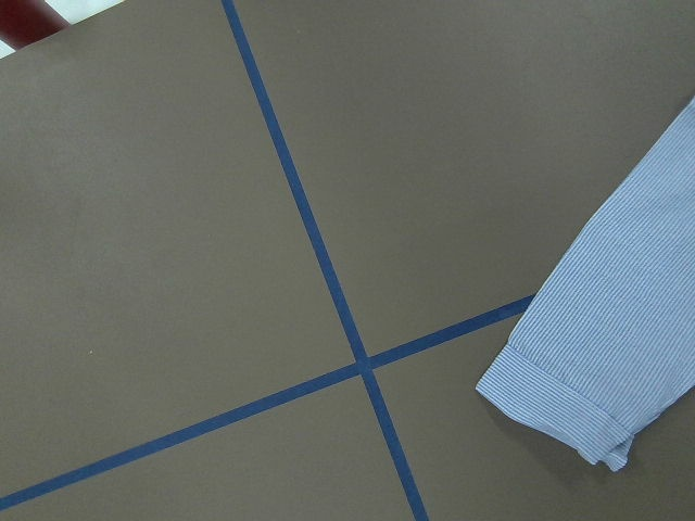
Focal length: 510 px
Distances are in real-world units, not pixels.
A straight line from pixel 65,144 to pixel 560,482 would be 20.2 inches long.
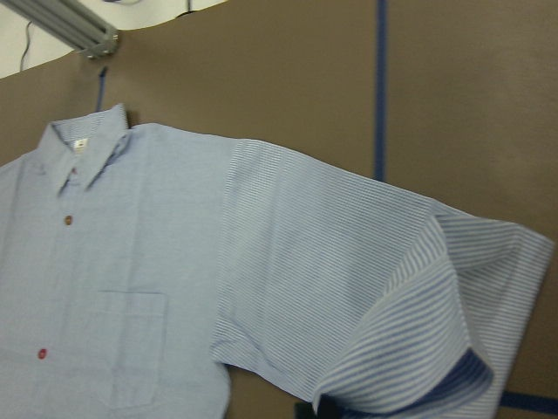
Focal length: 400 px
A straight line from pixel 196,201 to pixel 432,407 would be 12.7 inches long.
